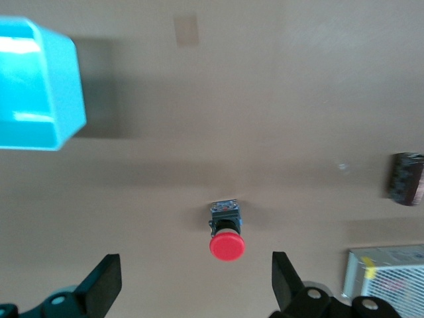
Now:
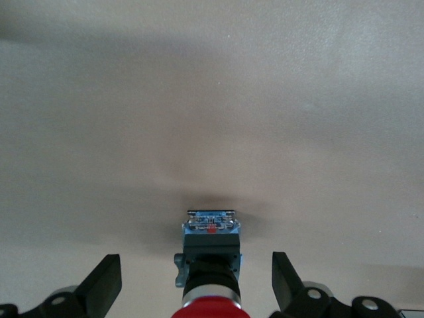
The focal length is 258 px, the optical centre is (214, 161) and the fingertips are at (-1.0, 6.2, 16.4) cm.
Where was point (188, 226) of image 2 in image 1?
[213, 209]
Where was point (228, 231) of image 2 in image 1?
[233, 208]
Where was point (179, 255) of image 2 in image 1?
[210, 221]
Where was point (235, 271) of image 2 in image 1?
[238, 227]
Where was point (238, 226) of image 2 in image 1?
[237, 206]
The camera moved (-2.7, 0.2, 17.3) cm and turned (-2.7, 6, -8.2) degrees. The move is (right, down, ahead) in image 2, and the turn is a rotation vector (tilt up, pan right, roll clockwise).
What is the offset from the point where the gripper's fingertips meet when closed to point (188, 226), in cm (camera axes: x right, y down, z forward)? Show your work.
Same point in image 1: (213, 209)
Lens distortion: small
Corrected for the turn = (213, 209) rotated by (2.7, -6, 8.2) degrees = (180, 194)
Shift in y = 194 - 226 = -32 px
Pixels from centre = 194 - 161 = 33 px
Depth = (focal length · move down - pixels from centre · move ahead) / shift = (258 · 0.2 - 33 · 17.3) / (-32) = (51.6 - 570.9) / (-32) = -519.3 / (-32) = 16.2 cm
Right of the camera = (x - centre x) · depth / focal length = (188 - 214) · 16.2 / 258 = -1.6 cm
Down from the camera = (y - centre y) · depth / focal length = (226 - 161) · 16.2 / 258 = 4.1 cm
From the fingertips = (right, down, depth) - fingertips = (-1.6, 4.1, 16.2) - (-1.0, 6.2, 16.4) = (-0.6, -2.1, -0.2) cm
Would the fingertips close on that exact spot? no
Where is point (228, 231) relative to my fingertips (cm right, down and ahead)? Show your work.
Same point in image 1: (233, 208)
Lens distortion: small
Corrected for the turn = (233, 208) rotated by (2.7, -6, 8.2) degrees = (200, 196)
Shift in y = 196 - 231 = -35 px
Pixels from centre = 196 - 161 = 35 px
Depth = (focal length · move down - pixels from centre · move ahead) / shift = (258 · 0.2 - 35 · 17.3) / (-35) = (51.6 - 605.5) / (-35) = -553.9 / (-35) = 15.8 cm
Right of the camera = (x - centre x) · depth / focal length = (228 - 214) · 15.8 / 258 = 0.9 cm
Down from the camera = (y - centre y) · depth / focal length = (231 - 161) · 15.8 / 258 = 4.3 cm
From the fingertips = (right, down, depth) - fingertips = (0.9, 4.3, 15.8) - (-1.0, 6.2, 16.4) = (1.9, -1.9, -0.6) cm
Would the fingertips close on that exact spot? no
